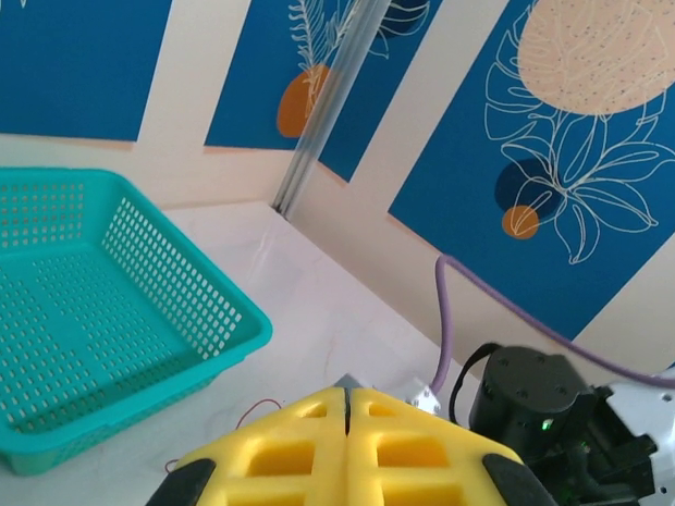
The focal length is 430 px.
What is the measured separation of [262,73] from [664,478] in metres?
0.745

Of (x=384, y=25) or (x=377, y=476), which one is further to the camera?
(x=384, y=25)

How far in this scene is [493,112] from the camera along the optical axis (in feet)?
2.452

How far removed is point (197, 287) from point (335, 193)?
1.645ft

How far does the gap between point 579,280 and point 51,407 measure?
749 mm

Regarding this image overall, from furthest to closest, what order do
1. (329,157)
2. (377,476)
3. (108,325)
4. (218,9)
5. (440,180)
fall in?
(329,157)
(440,180)
(218,9)
(108,325)
(377,476)

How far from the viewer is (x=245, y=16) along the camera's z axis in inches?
25.59

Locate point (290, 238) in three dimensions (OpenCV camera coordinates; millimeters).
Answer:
(-97, -29, 879)

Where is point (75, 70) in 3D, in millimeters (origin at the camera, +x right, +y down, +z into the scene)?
(-319, -223, 520)

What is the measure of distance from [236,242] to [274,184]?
0.783ft

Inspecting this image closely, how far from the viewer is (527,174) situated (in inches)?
28.82

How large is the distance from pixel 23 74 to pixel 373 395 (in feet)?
1.922

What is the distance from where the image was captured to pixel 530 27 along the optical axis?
0.693 m

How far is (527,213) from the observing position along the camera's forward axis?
0.741m

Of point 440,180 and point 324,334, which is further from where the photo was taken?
point 440,180

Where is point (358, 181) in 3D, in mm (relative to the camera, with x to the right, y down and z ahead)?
(46, -154, 918)

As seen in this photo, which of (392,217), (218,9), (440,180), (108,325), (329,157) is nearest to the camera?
(108,325)

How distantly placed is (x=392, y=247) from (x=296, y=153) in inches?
11.83

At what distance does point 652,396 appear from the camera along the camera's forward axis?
32.0 cm

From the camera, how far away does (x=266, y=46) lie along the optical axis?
71.4 cm

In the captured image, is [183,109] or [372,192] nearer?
[183,109]

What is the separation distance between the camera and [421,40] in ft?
2.619

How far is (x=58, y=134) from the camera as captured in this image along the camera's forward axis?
0.551 metres
